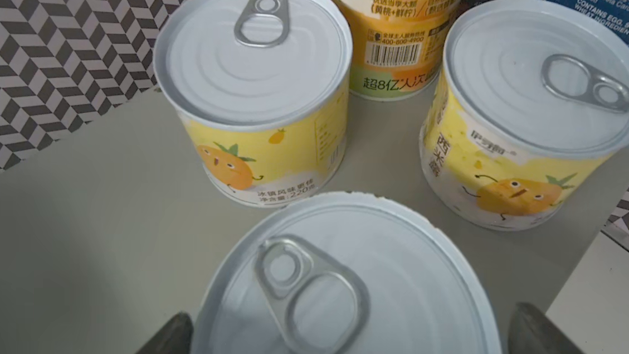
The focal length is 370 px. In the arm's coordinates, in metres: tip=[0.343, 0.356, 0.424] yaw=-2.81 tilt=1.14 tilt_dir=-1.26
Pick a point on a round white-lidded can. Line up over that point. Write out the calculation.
Round white-lidded can: pixel (251, 52)
Where the gripper would land: (339, 339)
Error right in the picture ≈ -0.034 m
Error up in the picture ≈ 0.093 m
Picture right, in the arm's axes = (cos(yaw), sin(yaw)) = (cos(-2.81), sin(-2.81)) = (-0.946, -0.326)
Picture up, in the arm's axes = (-sin(yaw), cos(yaw)) = (0.326, -0.946)
Move = error right · picture right + error up · picture up = -0.034 · (-0.946, -0.326) + 0.093 · (0.326, -0.946) = (0.062, -0.077) m
Goal = tip + move = (0.343, 0.356) + (0.062, -0.077) = (0.405, 0.279) m
Length of the move = √(0.062² + (-0.077)²) = 0.099 m
Lined up before the move (within 0.02 m)? 0.099 ≥ 0.02, so no
